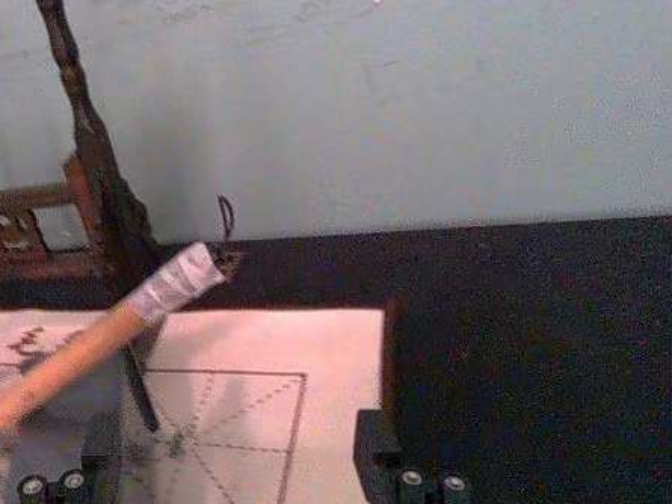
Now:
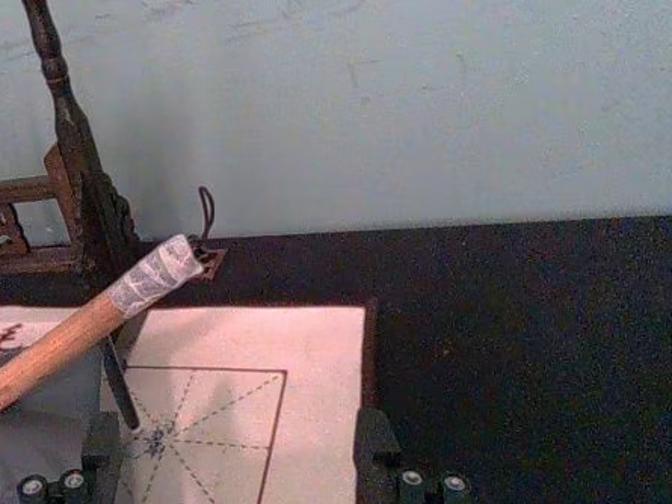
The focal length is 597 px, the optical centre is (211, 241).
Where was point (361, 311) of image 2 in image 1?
[380, 313]
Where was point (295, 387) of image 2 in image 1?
[314, 389]
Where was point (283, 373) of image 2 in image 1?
[302, 376]
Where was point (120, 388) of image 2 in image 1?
[140, 392]
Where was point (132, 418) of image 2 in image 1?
[152, 422]
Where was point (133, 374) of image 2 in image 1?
[153, 378]
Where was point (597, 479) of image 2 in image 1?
[620, 482]
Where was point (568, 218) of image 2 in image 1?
[588, 217]
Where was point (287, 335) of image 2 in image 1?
[305, 338]
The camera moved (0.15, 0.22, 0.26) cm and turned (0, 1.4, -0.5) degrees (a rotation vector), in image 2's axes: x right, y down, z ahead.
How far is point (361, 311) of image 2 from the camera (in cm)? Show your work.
Same point in image 1: (380, 313)
Lens distortion: small
With the camera's turn undone = (380, 313) rotated by (0, -1.4, 0.5) degrees = (364, 314)
Disparity in x = 364 - 361 = 3 px, too small to triangulate
Depth by eye ≈ 33.2 cm
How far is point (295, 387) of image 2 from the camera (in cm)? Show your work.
Same point in image 1: (314, 389)
Lens distortion: small
With the camera's turn undone = (314, 389) rotated by (0, -1.4, 0.5) degrees = (298, 389)
Disparity in x = 298 - 295 = 3 px, too small to triangulate
Depth by eye ≈ 29.5 cm
